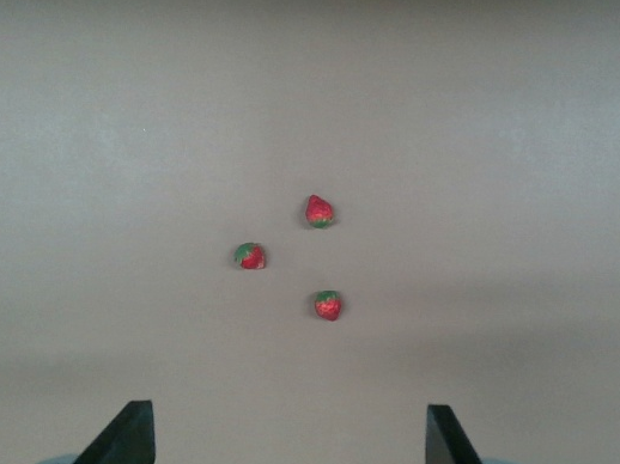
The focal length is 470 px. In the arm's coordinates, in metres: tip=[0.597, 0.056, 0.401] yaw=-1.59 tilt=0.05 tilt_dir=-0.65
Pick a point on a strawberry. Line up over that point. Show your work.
Strawberry: pixel (248, 255)
Where the gripper would land: (302, 269)
Gap right in the image ≈ -0.062 m
Gap up in the image ≈ 0.021 m
Image right, in the arm's axes = (cos(yaw), sin(yaw)) = (cos(-1.59), sin(-1.59)) = (-0.019, -1.000)
Image up, in the arm's axes = (-sin(yaw), cos(yaw)) = (1.000, -0.019)
Move = gap right × image right + gap up × image up = -0.062 × (-0.019, -1.000) + 0.021 × (1.000, -0.019) = (0.022, 0.062) m
New position = tip + move = (0.597, 0.056) + (0.022, 0.062) = (0.619, 0.118) m
Distance to move = √(0.022² + 0.062²) = 0.066 m
Lined up already (within 0.02 m)? 0.066 ≥ 0.02, so no
